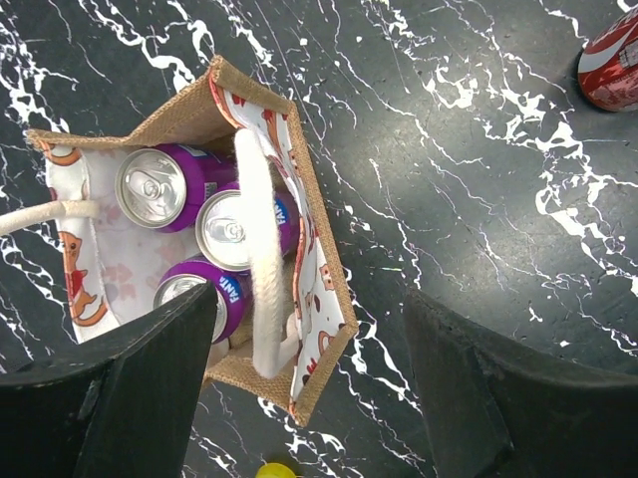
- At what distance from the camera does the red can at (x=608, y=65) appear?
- It's about 10.3 in away.
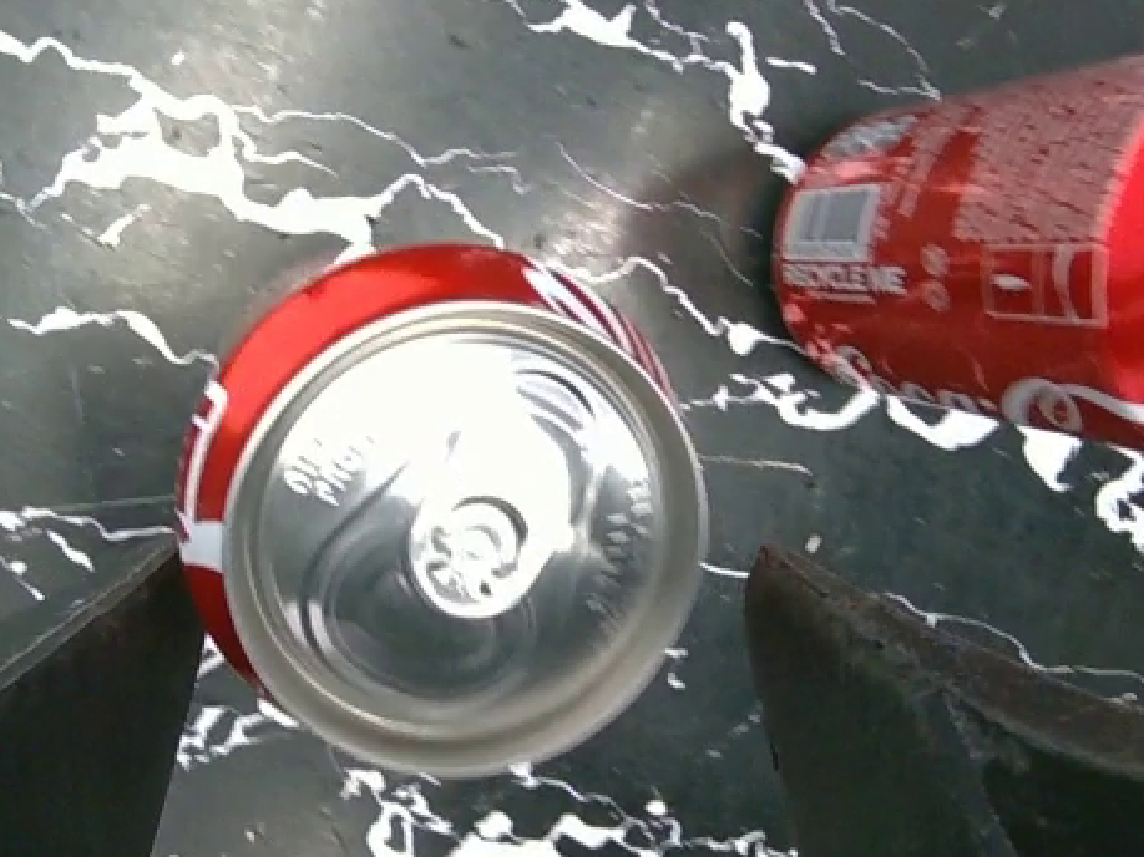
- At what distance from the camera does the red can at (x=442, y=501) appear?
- It's about 4.1 in away.
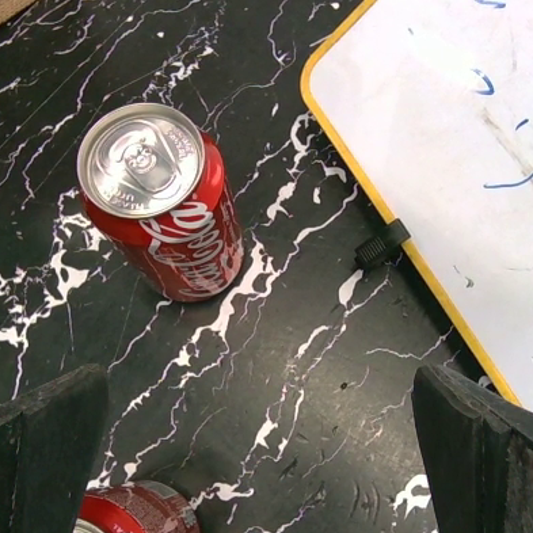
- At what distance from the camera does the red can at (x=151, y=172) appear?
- It's about 8.7 in away.
